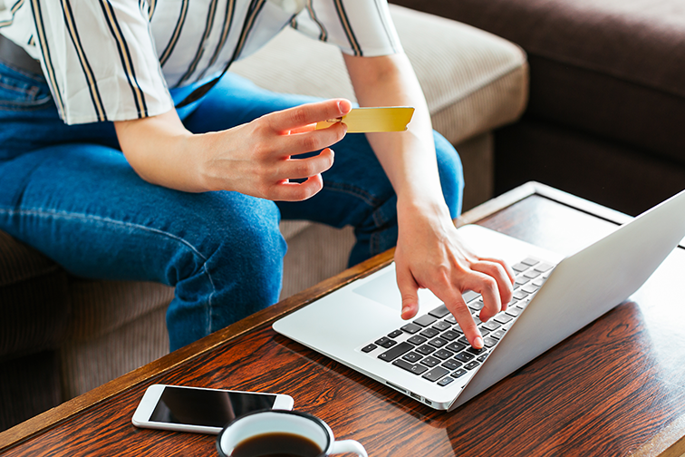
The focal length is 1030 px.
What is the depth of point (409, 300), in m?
0.955
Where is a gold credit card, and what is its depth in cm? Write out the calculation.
Location: (373, 120)
Opposite edges: (316, 124), (413, 113)
Size in pixels = sqrt((413 - 316)**2 + (124 - 113)**2) = 98 px
Real size ~ 8.0 cm
Distance = focal length * real size / size in pixels = 1030 * 8.0 / 98 = 84.1 cm
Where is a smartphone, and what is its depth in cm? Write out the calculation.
Location: (200, 408)
Opposite edges: (133, 413), (293, 403)
Size in pixels = sqrt((293 - 133)**2 + (413 - 403)**2) = 160 px
Real size ~ 13.3 cm
Distance = focal length * real size / size in pixels = 1030 * 13.3 / 160 = 85.6 cm
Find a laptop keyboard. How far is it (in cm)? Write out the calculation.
Location: (446, 335)
Opposite edges: (393, 364), (553, 267)
Size in pixels = sqrt((553 - 393)**2 + (364 - 267)**2) = 187 px
Real size ~ 17.0 cm
Distance = focal length * real size / size in pixels = 1030 * 17.0 / 187 = 93.6 cm
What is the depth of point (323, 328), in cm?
96.8
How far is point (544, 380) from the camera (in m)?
0.896
